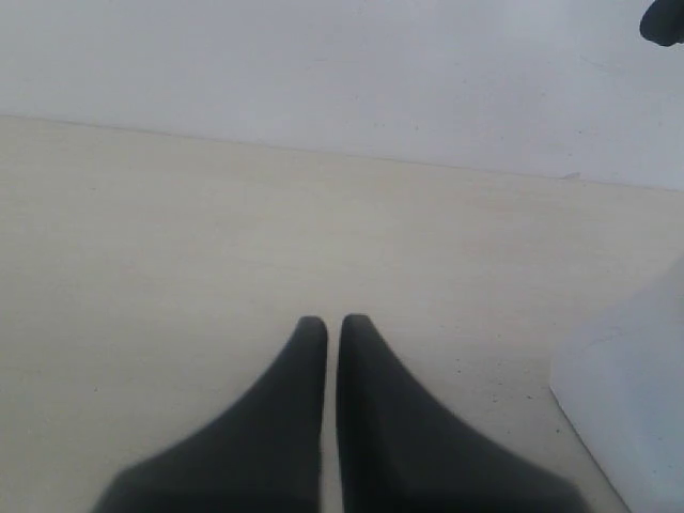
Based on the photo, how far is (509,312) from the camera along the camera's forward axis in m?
0.450

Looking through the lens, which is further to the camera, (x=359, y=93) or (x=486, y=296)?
(x=359, y=93)

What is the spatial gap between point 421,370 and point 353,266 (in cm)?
12.8

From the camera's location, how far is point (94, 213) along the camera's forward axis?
0.502 m

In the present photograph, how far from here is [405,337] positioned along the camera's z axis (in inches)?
15.97

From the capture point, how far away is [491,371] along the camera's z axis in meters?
0.387

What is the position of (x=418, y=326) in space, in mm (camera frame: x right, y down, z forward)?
(62, 75, 418)

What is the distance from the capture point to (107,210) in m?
0.510

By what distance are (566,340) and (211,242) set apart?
0.315 m

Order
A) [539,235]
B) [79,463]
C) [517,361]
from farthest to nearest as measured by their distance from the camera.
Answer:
[539,235], [517,361], [79,463]

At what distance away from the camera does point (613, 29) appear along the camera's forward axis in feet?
2.022

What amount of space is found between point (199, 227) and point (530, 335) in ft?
1.019

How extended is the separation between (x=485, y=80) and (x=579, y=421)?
1.412 ft

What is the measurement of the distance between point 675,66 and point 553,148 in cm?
16.3

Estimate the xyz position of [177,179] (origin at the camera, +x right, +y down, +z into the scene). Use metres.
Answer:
(-0.178, -0.059, 0.579)

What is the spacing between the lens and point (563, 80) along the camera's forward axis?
2.135ft

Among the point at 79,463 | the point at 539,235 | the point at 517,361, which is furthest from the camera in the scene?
the point at 539,235

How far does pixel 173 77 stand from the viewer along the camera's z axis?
0.620m

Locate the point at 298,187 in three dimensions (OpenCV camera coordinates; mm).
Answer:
(-47, -51, 596)

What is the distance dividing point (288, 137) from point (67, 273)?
1.072 ft

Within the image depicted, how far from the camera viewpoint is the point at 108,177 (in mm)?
562

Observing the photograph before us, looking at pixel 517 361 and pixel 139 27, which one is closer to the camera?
pixel 517 361

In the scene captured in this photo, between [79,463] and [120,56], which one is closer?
[79,463]
